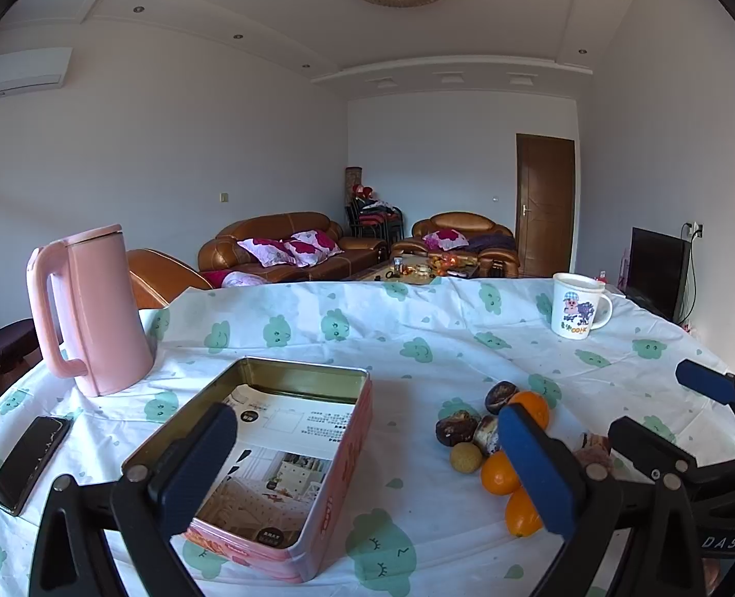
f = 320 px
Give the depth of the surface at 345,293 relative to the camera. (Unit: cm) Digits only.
52.3

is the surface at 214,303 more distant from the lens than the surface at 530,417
Yes

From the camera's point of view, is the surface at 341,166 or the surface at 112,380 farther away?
surface at 341,166

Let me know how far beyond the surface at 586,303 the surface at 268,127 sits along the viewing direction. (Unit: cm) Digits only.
267.6

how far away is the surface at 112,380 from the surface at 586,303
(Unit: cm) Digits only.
71.4

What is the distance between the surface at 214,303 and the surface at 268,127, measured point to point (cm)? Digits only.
340.5

